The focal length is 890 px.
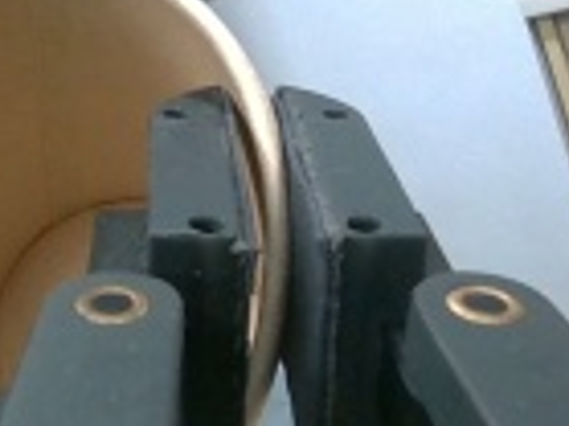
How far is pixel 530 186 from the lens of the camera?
1622 mm

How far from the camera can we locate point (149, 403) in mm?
61

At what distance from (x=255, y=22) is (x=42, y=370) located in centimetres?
171.5

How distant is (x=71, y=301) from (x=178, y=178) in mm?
21

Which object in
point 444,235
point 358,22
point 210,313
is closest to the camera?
point 210,313

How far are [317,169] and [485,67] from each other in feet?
4.98

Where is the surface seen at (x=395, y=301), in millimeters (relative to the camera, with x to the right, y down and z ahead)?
(10, 8, 83)

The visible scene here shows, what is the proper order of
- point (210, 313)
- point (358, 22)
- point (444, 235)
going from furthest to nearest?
point (444, 235) > point (358, 22) > point (210, 313)

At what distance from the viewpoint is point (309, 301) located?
86mm

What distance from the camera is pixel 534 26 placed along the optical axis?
147.8cm

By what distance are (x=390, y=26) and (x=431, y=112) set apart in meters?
0.17

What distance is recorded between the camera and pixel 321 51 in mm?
1690

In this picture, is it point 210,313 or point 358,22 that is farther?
point 358,22

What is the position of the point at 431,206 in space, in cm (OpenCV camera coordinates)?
(27.3, -1.6, 174.4)

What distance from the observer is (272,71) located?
1.77m

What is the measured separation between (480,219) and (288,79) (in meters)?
0.45

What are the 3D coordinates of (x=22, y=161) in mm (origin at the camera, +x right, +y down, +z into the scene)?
(-57, -11, 189)

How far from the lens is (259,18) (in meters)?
1.73

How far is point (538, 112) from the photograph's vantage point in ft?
5.07

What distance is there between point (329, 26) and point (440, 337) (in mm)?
1629

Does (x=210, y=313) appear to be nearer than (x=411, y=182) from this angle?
Yes

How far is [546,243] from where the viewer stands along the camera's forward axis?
65.71 inches

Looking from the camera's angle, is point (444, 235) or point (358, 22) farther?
point (444, 235)
